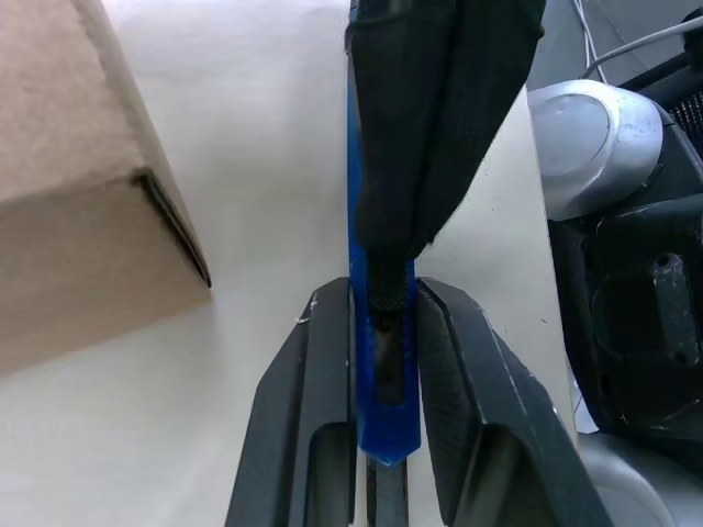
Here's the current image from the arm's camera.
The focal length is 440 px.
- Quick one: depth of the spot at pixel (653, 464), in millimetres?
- 253 millimetres
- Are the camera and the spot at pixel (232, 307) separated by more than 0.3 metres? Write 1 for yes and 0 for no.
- 0
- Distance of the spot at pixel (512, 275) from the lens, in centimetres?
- 13.0 centimetres
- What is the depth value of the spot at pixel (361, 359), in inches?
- 3.5 inches
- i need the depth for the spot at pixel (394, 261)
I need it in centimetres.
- 8.9 centimetres
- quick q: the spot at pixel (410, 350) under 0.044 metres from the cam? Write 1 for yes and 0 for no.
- 0
